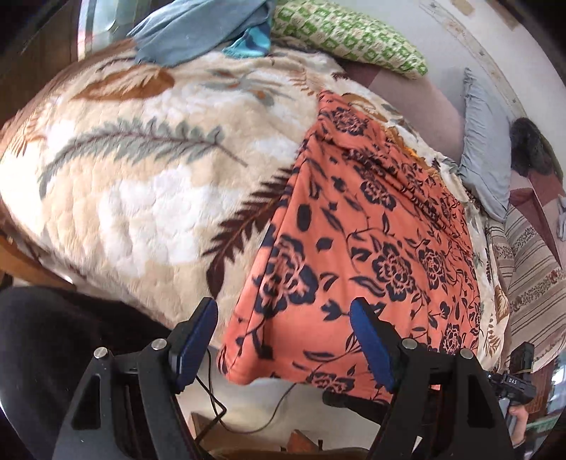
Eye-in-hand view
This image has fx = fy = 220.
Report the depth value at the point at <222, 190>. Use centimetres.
18.0 cm
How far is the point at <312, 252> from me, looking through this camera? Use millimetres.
186 mm
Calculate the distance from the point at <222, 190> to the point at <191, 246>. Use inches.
2.2 in
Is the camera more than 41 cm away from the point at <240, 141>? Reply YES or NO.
NO
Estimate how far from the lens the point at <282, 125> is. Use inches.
10.0 in
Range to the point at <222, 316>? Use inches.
6.5 in
